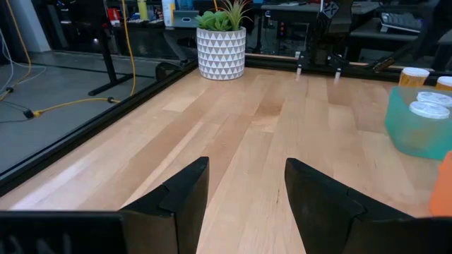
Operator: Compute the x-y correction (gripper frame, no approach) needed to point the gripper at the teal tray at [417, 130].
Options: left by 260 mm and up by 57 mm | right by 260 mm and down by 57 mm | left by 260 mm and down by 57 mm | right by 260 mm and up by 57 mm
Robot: right by 260 mm and down by 57 mm
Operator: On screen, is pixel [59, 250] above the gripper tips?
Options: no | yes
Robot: no
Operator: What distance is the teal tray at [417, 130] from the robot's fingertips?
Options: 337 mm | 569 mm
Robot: 337 mm
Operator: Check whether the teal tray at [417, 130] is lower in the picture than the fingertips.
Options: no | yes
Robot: no
